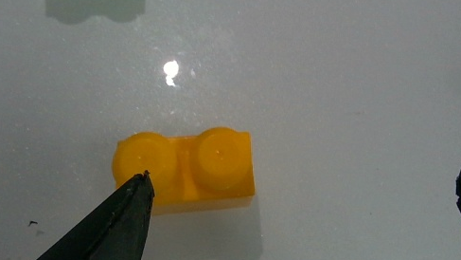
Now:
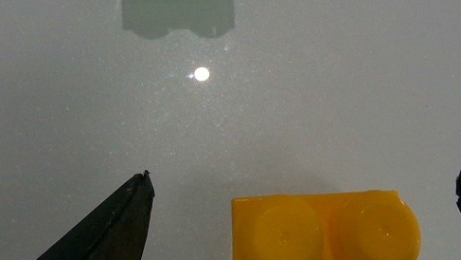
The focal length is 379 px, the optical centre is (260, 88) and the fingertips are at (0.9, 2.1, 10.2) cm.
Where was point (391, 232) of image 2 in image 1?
[225, 154]
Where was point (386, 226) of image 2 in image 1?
[221, 150]
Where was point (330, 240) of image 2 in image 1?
[189, 165]
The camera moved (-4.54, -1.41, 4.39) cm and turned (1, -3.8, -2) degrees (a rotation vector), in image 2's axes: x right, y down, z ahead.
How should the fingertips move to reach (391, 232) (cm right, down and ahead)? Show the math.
In image 1: (225, 154)
Lens distortion: small
With the camera's turn undone = (225, 154) rotated by (-1, 3.8, 2) degrees = (248, 160)
Parallax in x = 248 - 391 = -143 px
Pixels from centre = 248 - 260 = -12 px
Depth = (focal length * move right - pixels from centre * move ahead) / parallax = (379 * (-4.54) - (-12) * 4.39) / (-143) = (-1720.66 - (-52.68)) / (-143) = -1667.98 / (-143) = 11.7 cm
Right of the camera = (x - centre x) * depth / focal length = (391 - 260) * 11.7 / 379 = 4.0 cm
Down from the camera = (y - centre y) * depth / focal length = (232 - 88) * 11.7 / 379 = 4.4 cm
Offset = (right, down, depth) - fingertips = (4.0, 4.4, 11.7) - (0.9, 2.1, 10.2) = (3.1, 2.3, 1.5) cm
Is that point where the fingertips would close? no
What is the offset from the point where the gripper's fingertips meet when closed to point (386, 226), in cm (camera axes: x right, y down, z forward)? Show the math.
In image 1: (221, 150)
Lens distortion: small
With the camera's turn undone = (221, 150) rotated by (-1, 3.8, 2) degrees = (244, 156)
Parallax in x = 244 - 386 = -142 px
Pixels from centre = 244 - 260 = -16 px
Depth = (focal length * move right - pixels from centre * move ahead) / parallax = (379 * (-4.54) - (-16) * 4.39) / (-142) = (-1720.66 - (-70.24)) / (-142) = -1650.42 / (-142) = 11.6 cm
Right of the camera = (x - centre x) * depth / focal length = (386 - 260) * 11.6 / 379 = 3.9 cm
Down from the camera = (y - centre y) * depth / focal length = (226 - 88) * 11.6 / 379 = 4.2 cm
Offset = (right, down, depth) - fingertips = (3.9, 4.2, 11.6) - (0.9, 2.1, 10.2) = (3.0, 2.1, 1.4) cm
Is that point where the fingertips would close? no
